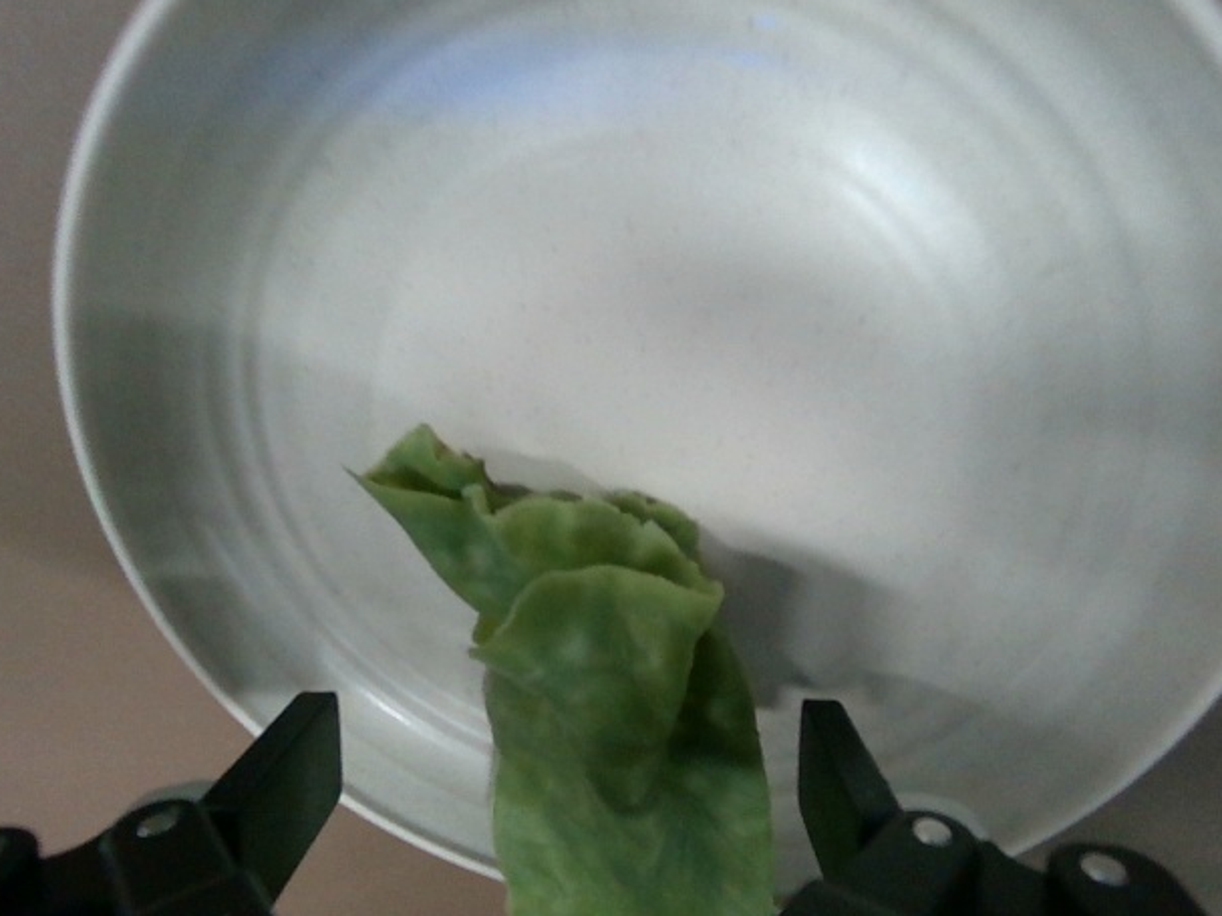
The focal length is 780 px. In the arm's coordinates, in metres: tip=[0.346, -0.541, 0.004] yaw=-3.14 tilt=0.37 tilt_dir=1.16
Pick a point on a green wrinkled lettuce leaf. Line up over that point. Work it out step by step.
Green wrinkled lettuce leaf: at (629, 780)
Going straight down, the gripper lands at: (571, 736)
Offset right in the picture ≈ 0.015 m
Offset up in the picture ≈ 0.014 m (measured in the arm's xy plane; from this camera angle, the point appears below the landing spot)
Picture right, in the arm's axes = (cos(yaw), sin(yaw)) = (cos(-3.14), sin(-3.14)) = (-1.000, -0.002)
Picture up, in the arm's axes = (-sin(yaw), cos(yaw)) = (0.002, -1.000)
Move = offset right · picture right + offset up · picture up = 0.015 · (-1.000, -0.002) + 0.014 · (0.002, -1.000) = (-0.015, -0.014) m
Target = tip + move = (0.346, -0.541) + (-0.015, -0.014) = (0.331, -0.555) m
Length of the move = √((-0.015)² + (-0.014)²) = 0.021 m
Lined up already (within 0.02 m)? 0.021 ≥ 0.02, so no
